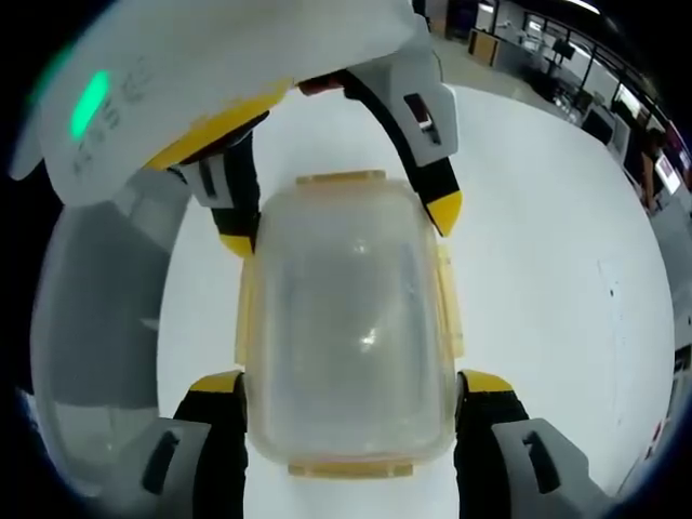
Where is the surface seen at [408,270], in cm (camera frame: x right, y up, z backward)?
(3.6, -0.3, -13.6)

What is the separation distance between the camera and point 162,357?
173 millimetres

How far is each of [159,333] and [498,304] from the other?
355 millimetres

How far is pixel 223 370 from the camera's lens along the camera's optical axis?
170 millimetres

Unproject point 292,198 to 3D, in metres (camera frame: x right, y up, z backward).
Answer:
(-0.039, 0.047, -0.149)

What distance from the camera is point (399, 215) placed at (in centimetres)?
14.6

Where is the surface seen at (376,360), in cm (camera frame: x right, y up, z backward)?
(1.5, -5.3, -12.0)

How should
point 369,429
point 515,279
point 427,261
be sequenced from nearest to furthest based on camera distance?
point 369,429 < point 427,261 < point 515,279

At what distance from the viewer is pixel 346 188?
6.03 inches

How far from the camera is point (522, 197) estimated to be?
8.75 inches

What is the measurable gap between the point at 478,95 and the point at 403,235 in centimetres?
48.7

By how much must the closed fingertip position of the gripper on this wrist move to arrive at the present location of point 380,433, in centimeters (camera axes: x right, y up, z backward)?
(0.6, -3.8, 2.5)

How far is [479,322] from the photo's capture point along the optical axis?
6.77 inches

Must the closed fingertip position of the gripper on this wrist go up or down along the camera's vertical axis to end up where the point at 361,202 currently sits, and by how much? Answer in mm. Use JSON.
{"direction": "up", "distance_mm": 98}

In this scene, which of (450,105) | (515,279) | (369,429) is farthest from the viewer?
(515,279)

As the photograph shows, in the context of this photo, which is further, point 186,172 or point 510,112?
point 510,112

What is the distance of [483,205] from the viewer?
0.715ft

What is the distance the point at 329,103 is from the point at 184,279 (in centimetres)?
35.3

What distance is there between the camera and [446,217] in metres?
0.112

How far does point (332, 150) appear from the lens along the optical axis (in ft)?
0.863

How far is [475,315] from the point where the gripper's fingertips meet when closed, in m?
0.109

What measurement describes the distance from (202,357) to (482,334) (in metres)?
0.258

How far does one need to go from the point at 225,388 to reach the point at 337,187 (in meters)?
0.139

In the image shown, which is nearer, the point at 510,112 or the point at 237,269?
the point at 237,269

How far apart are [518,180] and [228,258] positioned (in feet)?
1.226

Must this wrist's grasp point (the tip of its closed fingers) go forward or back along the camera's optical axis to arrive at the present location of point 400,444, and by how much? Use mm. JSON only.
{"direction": "back", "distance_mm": 29}

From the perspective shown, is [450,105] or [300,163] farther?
[300,163]
